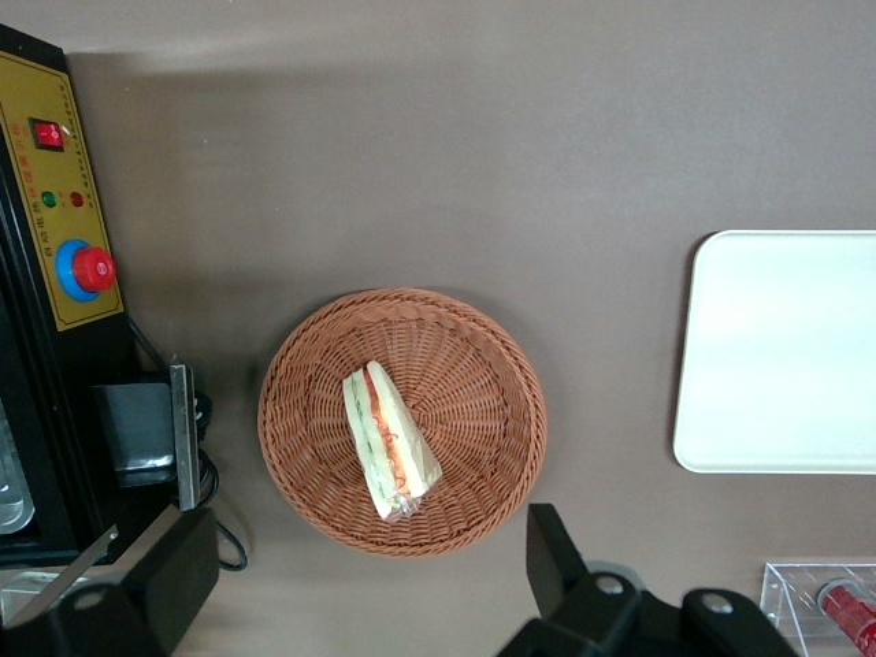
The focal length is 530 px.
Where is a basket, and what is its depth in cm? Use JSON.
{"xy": [474, 398], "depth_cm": 57.2}
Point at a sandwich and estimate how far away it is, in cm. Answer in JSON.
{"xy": [388, 437], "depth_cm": 50.5}
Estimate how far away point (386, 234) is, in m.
0.549
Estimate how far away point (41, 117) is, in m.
0.462
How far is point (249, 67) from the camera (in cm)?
51.4
